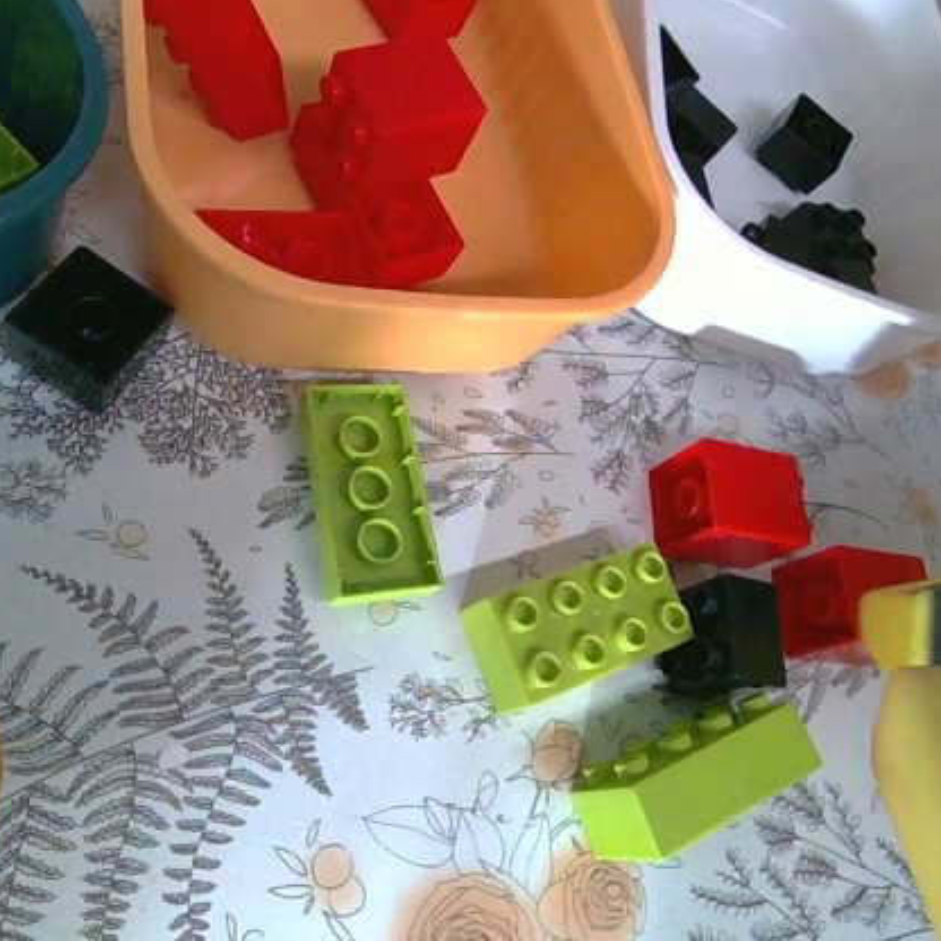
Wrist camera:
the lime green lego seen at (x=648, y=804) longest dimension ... 6.9 centimeters.
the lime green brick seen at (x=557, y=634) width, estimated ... 3.1 centimeters.
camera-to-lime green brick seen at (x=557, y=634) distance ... 24.9 centimeters.
